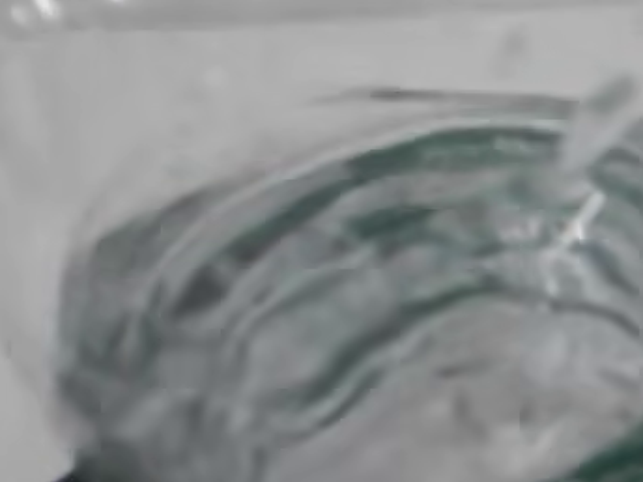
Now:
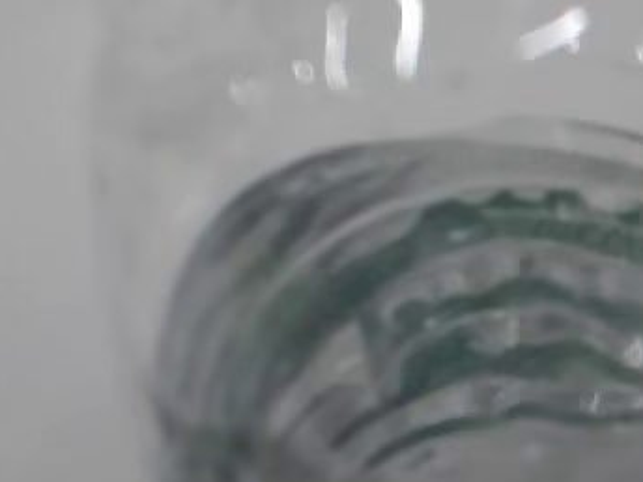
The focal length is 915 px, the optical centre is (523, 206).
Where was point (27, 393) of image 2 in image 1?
out of view
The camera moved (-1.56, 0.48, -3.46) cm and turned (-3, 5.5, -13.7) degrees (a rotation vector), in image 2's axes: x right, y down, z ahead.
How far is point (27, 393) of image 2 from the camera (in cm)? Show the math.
In image 1: out of view, so can't triangulate
Estimated depth ≈ 19.1 cm
